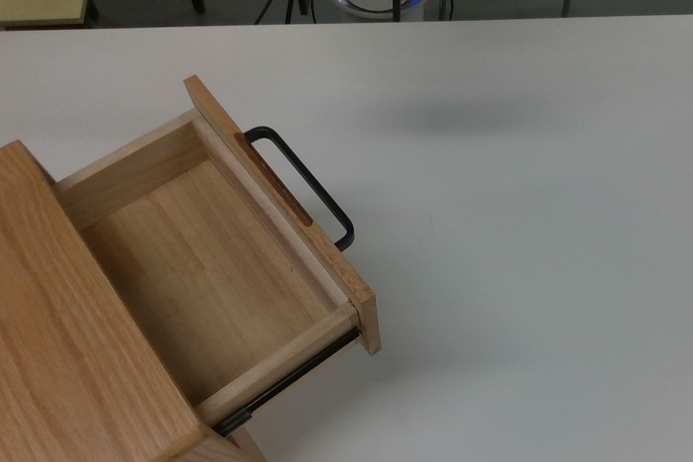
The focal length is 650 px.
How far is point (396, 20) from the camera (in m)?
0.653
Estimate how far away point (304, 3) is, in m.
0.643
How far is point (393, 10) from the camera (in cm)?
64.2
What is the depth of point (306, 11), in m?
0.652
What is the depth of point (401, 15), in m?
0.653
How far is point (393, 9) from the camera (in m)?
0.642
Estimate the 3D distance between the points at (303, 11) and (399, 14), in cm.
9.6
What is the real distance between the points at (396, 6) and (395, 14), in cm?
1.0
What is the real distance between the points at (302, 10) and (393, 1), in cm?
9.3
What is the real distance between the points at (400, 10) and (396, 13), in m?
0.005
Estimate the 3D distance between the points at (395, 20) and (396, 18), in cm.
0.2
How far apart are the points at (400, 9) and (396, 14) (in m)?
0.007
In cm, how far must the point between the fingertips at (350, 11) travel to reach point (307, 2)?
4.3
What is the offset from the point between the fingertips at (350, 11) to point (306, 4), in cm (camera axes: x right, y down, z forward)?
-4.2, -0.2, -1.1
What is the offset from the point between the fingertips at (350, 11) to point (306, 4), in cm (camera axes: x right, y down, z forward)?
-4.2, -0.3, -1.2
